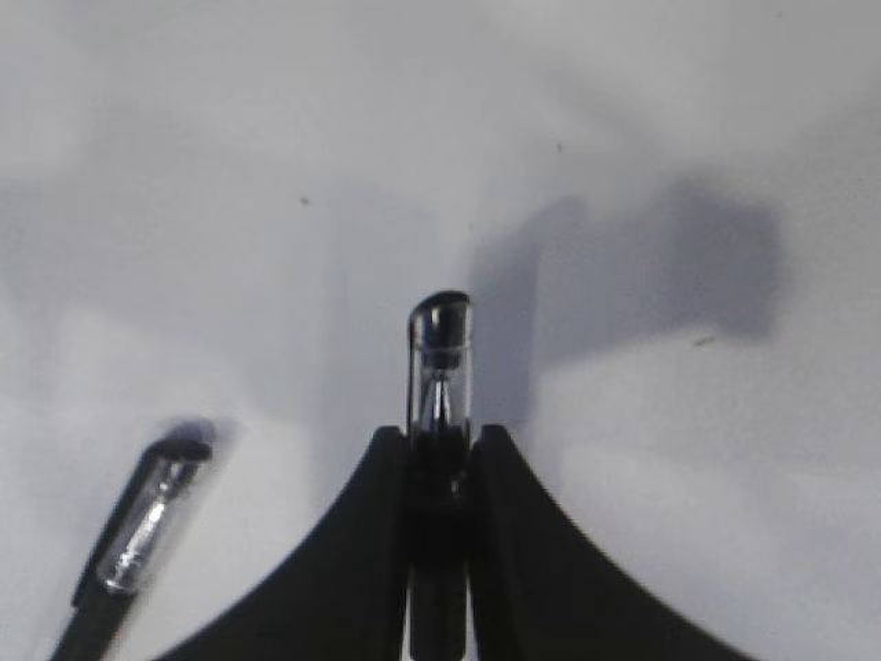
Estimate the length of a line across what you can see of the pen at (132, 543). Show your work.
Real size ≈ 1.2 cm
Edge pixels: (103, 528), (156, 555)
Apparent size = √((156 − 103)² + (555 − 528)²) = 59 px
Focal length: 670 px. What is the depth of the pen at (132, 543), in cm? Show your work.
Depth = focal length × real size / apparent size = 670 × 1.2 / 59 = 13.6 cm
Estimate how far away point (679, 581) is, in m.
0.144
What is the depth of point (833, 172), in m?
0.124
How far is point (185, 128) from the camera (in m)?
0.131
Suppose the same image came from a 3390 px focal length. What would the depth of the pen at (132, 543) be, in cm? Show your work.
Depth = focal length × real size / apparent size = 3390 × 1.2 / 59 = 68.9 cm
